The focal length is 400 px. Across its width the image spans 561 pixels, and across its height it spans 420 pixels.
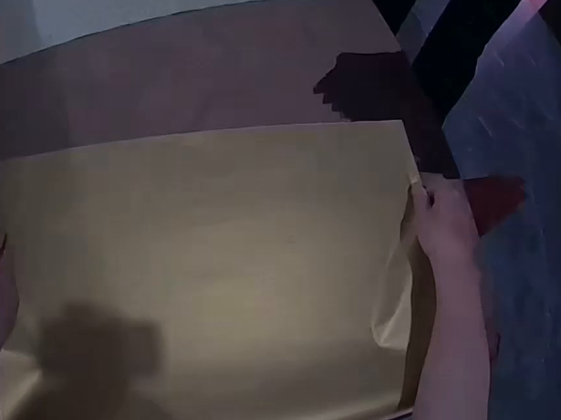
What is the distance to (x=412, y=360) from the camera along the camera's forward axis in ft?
1.288

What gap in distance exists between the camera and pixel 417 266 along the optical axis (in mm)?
427

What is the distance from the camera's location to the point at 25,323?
12.21 inches

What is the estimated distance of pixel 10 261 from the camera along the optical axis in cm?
32.8

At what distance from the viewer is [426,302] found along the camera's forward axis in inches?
16.05

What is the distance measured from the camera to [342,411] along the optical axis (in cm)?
36.5

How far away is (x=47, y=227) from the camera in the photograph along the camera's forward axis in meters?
0.346
